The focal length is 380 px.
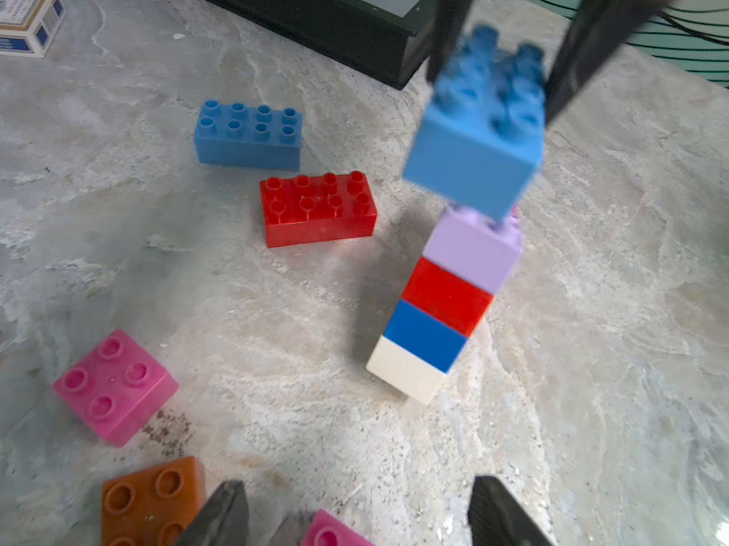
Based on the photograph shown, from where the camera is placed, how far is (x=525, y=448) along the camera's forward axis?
0.599 feet

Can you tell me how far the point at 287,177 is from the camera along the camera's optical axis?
0.809 ft

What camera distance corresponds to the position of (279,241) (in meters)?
0.215

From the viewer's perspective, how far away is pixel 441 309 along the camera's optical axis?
14.7 cm

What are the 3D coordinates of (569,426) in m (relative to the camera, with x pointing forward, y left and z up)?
(0.192, -0.101, -0.071)

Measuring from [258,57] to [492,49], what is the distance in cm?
24.8

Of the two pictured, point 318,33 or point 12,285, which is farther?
point 318,33

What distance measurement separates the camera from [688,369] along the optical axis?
0.723ft

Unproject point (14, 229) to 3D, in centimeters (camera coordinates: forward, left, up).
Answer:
(19.9, 18.5, 2.2)

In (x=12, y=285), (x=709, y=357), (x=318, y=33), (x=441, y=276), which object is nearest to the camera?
(x=441, y=276)

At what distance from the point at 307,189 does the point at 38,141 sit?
0.560 ft

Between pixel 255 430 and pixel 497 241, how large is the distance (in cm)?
12.5

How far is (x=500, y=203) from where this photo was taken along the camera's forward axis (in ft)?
0.329

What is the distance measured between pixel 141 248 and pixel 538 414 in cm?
22.1

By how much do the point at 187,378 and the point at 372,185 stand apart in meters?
0.154

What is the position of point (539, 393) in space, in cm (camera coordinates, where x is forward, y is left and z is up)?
(19.8, -8.9, -5.8)

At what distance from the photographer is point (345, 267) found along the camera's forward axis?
0.218 metres

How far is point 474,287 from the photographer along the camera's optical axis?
0.138 m

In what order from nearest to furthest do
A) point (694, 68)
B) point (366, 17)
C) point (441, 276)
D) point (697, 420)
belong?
point (441, 276) < point (697, 420) < point (366, 17) < point (694, 68)

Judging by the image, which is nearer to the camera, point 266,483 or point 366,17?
point 266,483

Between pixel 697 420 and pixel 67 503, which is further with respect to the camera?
pixel 697 420

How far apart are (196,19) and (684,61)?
53.2cm

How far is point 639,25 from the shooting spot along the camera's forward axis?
0.097 meters
